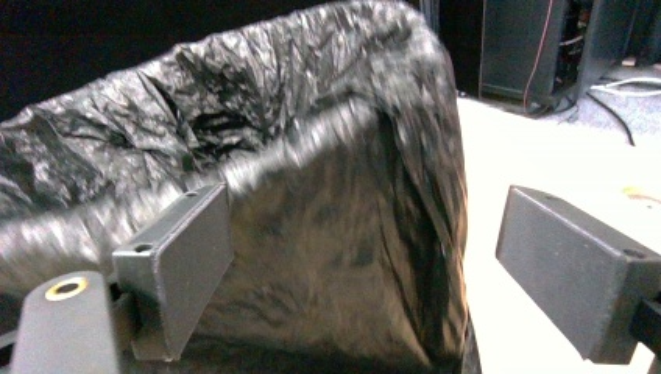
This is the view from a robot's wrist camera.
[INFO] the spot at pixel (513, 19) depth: 137.1 centimeters.
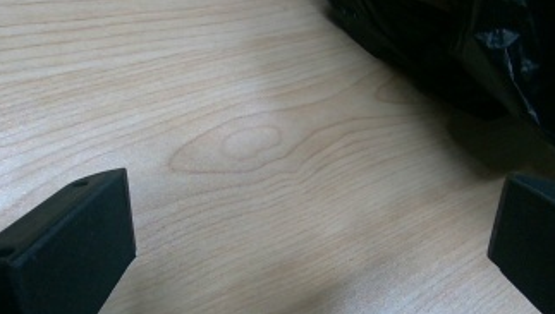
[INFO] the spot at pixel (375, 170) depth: 15.0 centimeters.
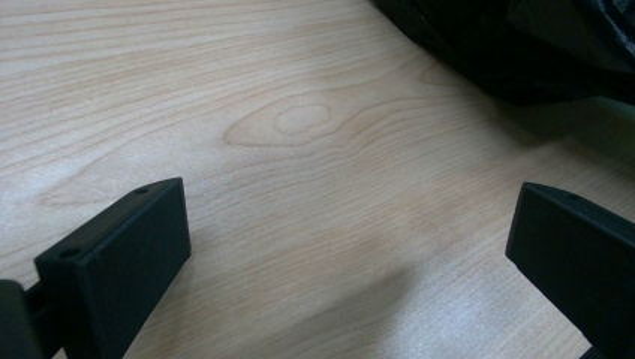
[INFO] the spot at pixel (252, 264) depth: 10.3 centimeters.
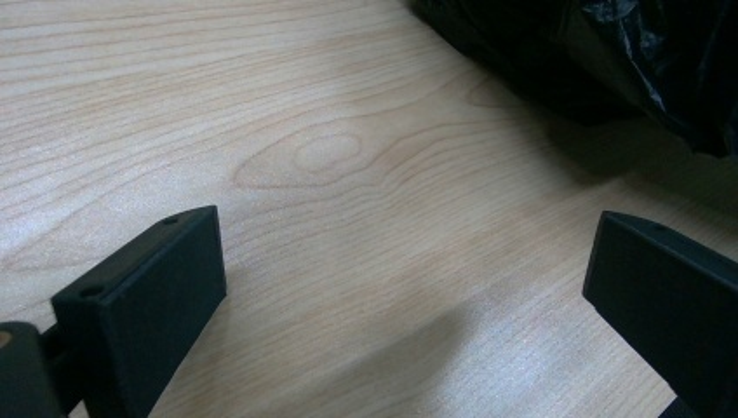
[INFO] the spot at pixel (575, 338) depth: 12.2 centimeters.
